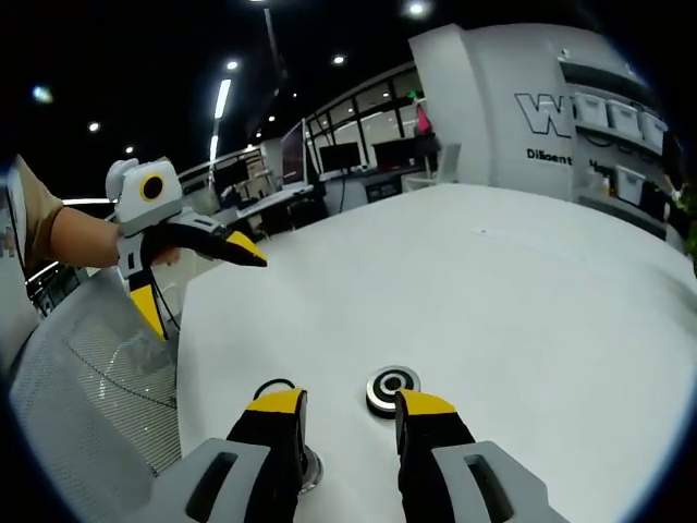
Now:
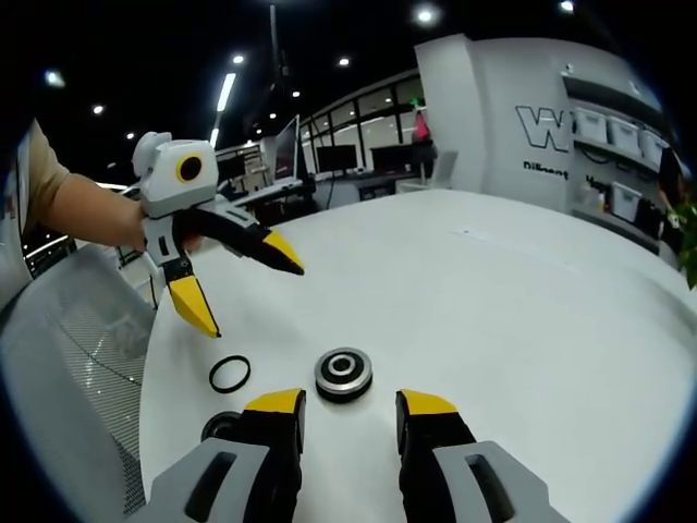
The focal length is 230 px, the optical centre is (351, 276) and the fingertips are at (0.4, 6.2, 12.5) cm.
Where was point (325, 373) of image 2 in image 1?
[374, 391]
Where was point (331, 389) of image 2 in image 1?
[381, 406]
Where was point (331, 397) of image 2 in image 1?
[382, 414]
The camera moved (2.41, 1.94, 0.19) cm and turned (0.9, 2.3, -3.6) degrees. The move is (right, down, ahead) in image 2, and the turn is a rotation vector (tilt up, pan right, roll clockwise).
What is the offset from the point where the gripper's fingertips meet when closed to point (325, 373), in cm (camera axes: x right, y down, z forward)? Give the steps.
Match in image 1: (374, 391)
Lens distortion: too large to triangulate
Estimated depth ≈ 15.2 cm
Right of the camera ≈ -1.8 cm
Down from the camera ≈ 6.8 cm
From the fingertips = (right, down, depth) - fingertips = (-1.8, 6.8, 15.2) - (0.4, 6.2, 12.5) = (-2.2, 0.6, 2.7) cm
Between the fingers? no
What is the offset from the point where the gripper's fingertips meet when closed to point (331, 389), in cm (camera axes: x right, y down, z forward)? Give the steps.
Match in image 1: (381, 406)
Lens distortion: too large to triangulate
Estimated depth ≈ 14.1 cm
Right of the camera ≈ -1.3 cm
Down from the camera ≈ 7.5 cm
From the fingertips = (right, down, depth) - fingertips = (-1.3, 7.5, 14.1) - (0.4, 6.2, 12.5) = (-1.7, 1.3, 1.6) cm
Between the fingers? no
